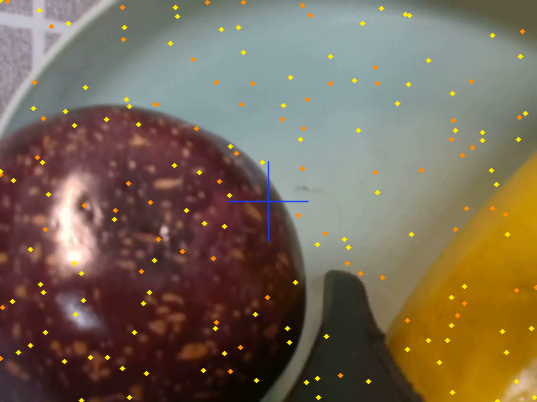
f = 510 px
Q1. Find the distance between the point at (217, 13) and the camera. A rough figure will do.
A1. 13 cm.

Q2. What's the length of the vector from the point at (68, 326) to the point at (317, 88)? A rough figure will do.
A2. 9 cm.

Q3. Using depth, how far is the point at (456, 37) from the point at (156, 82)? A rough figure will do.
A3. 8 cm.

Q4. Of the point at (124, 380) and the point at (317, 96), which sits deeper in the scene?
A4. The point at (317, 96).

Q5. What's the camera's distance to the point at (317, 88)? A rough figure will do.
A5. 14 cm.

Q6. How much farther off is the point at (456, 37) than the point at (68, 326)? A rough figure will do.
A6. 5 cm.

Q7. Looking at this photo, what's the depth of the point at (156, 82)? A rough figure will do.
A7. 14 cm.

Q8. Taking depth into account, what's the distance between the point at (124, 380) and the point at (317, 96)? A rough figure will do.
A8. 9 cm.

